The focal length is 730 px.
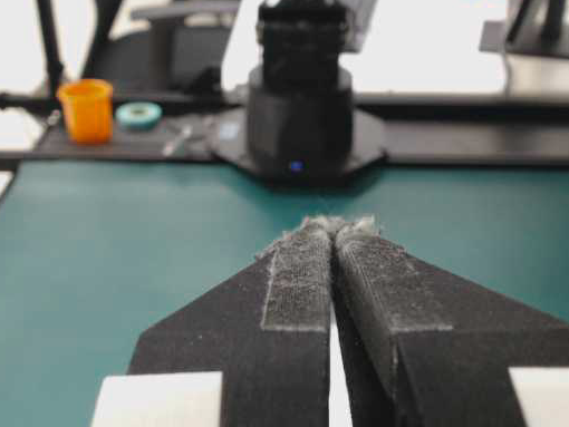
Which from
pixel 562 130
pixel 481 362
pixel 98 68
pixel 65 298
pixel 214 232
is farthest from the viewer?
pixel 98 68

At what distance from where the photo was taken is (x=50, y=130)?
33.65 inches

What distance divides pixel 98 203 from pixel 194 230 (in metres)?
0.11

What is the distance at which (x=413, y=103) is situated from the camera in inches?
37.04

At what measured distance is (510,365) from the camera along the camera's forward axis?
86 mm

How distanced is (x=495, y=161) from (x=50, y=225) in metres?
0.50

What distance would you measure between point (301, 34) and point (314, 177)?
15.5cm

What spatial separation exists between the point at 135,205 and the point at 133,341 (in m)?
0.21

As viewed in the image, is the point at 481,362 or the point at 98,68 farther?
the point at 98,68

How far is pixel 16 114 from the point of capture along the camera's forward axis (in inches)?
35.86

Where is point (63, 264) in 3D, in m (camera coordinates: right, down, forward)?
(-0.196, 0.046, 0.643)

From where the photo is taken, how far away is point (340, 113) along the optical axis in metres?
0.74

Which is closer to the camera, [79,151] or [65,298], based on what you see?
[65,298]

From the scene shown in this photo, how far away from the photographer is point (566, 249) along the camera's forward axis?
27.50 inches

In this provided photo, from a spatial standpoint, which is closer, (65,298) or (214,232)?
(65,298)

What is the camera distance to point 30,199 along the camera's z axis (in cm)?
73.8

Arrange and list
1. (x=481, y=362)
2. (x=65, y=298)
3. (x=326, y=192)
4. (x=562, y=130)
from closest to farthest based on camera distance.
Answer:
(x=481, y=362) → (x=65, y=298) → (x=326, y=192) → (x=562, y=130)

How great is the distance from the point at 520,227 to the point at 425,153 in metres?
0.17

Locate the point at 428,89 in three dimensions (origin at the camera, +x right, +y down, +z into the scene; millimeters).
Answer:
(201, -172, 1009)

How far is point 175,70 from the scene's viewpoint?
1.73m

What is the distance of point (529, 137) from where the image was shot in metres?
0.91

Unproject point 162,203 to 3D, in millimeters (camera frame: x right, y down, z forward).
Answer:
(-125, -10, 743)

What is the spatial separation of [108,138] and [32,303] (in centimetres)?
29.1
